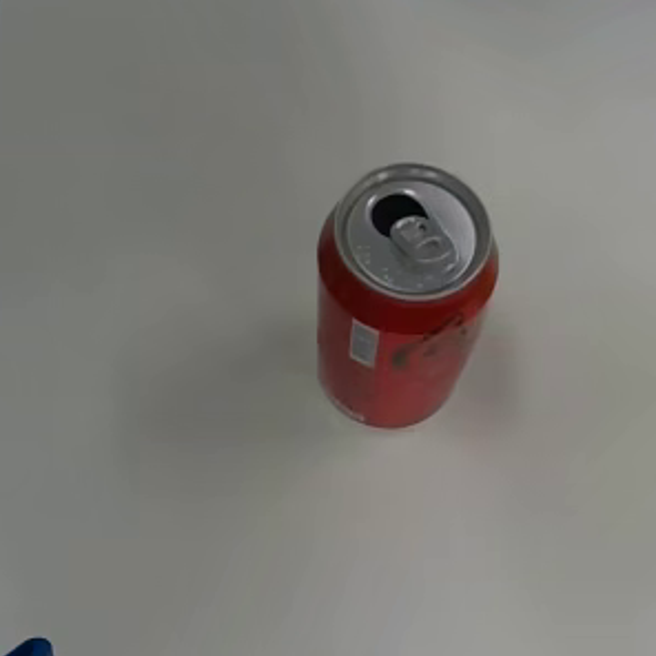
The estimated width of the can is 0.062 meters.
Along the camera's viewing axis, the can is 0.296 meters out.
